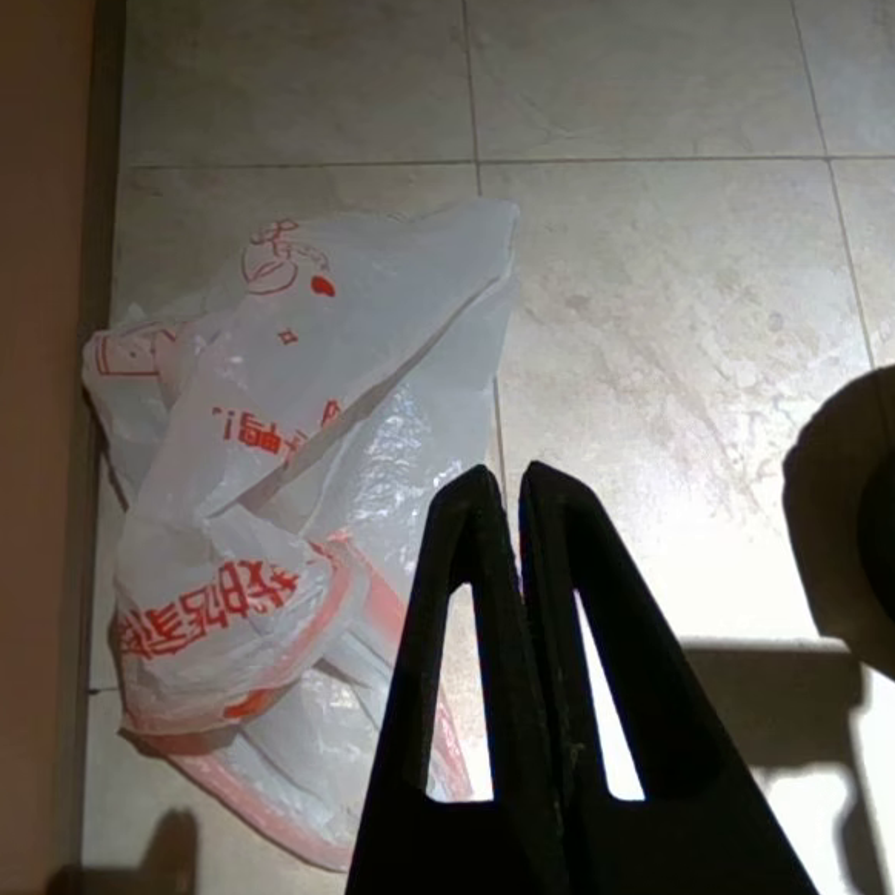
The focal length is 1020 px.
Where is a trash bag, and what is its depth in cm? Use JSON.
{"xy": [294, 405], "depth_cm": 55.8}
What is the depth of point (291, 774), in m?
0.71
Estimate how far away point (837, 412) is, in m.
0.88
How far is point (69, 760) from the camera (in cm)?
70.0
